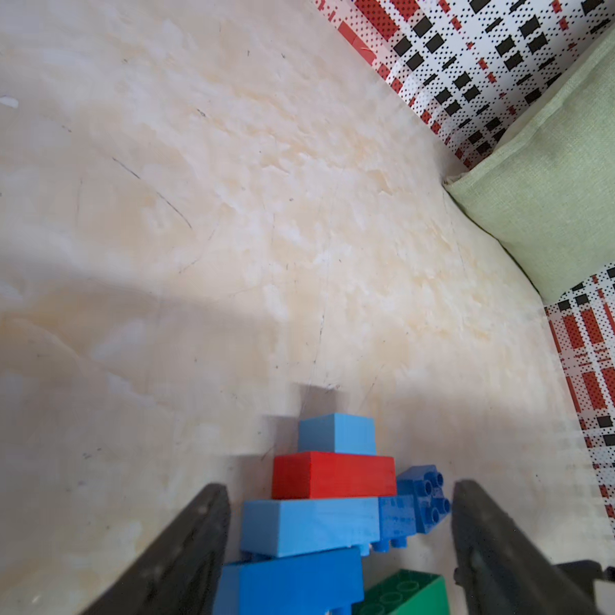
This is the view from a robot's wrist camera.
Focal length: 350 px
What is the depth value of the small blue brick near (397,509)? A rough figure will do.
It's about 0.19 m away.
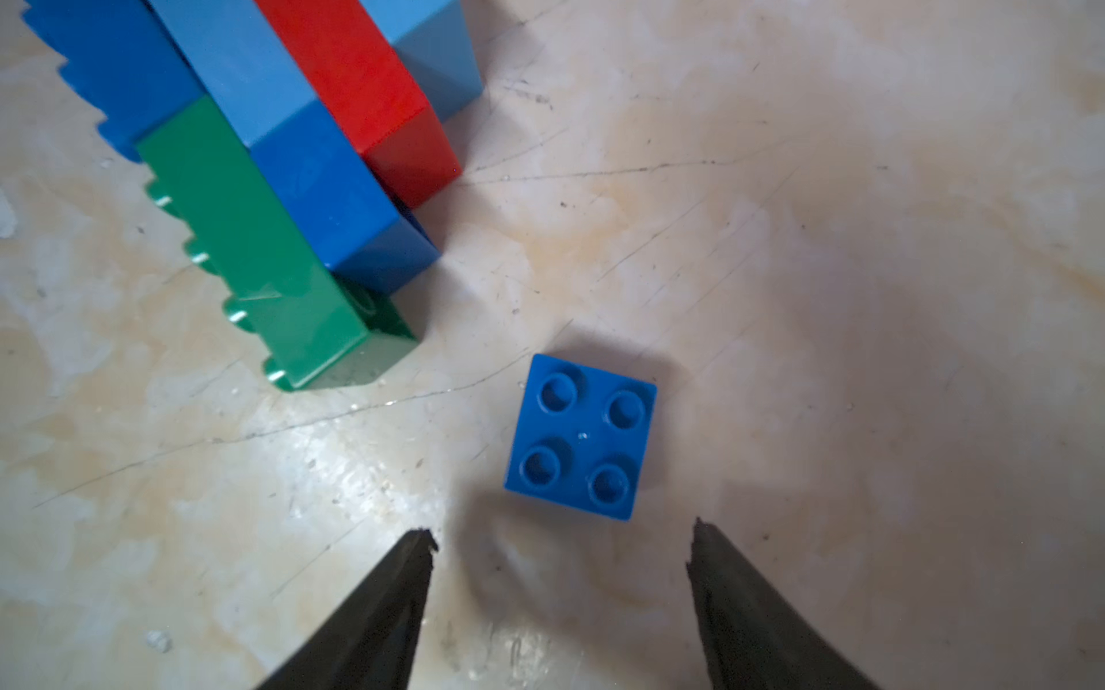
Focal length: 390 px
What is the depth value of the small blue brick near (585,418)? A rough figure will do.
It's about 0.10 m away.
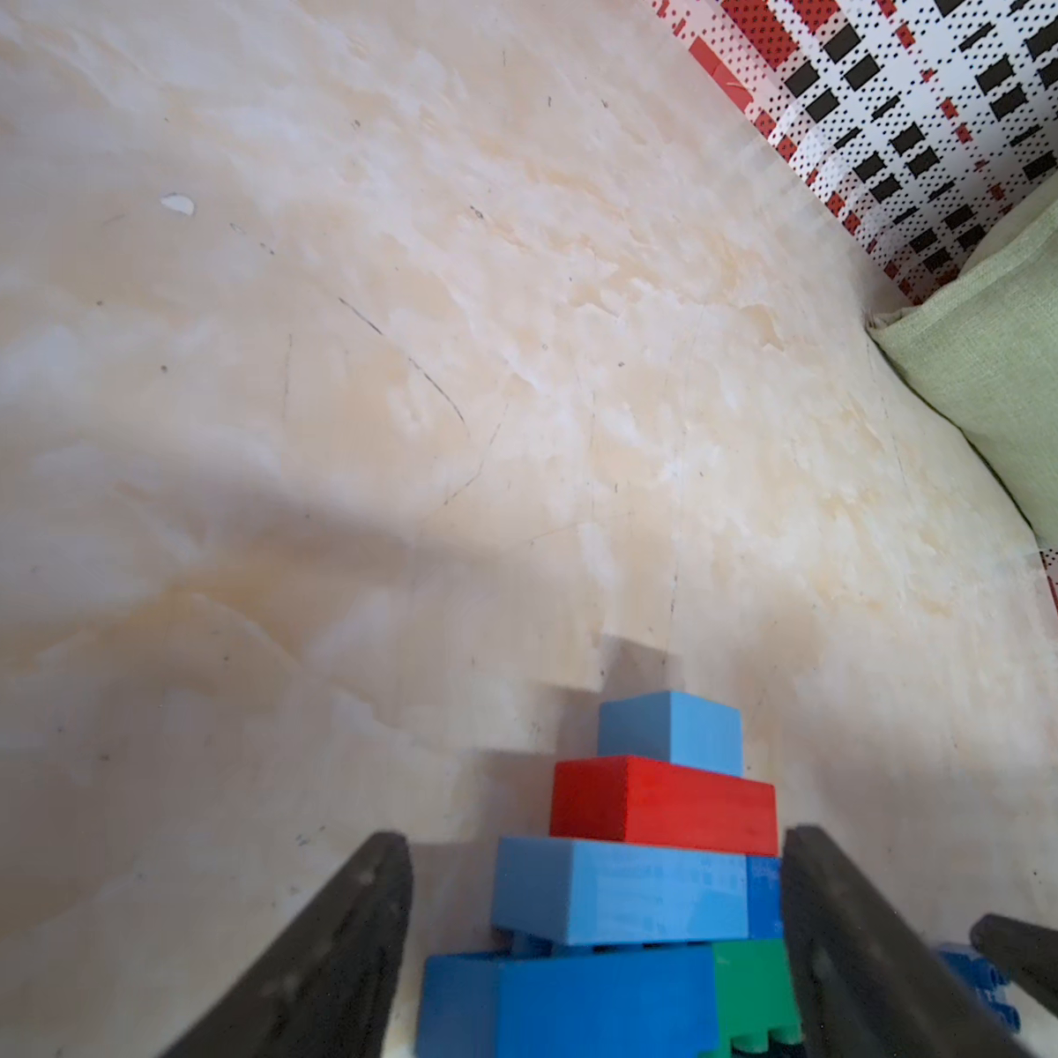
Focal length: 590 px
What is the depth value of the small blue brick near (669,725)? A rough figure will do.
It's about 0.17 m away.
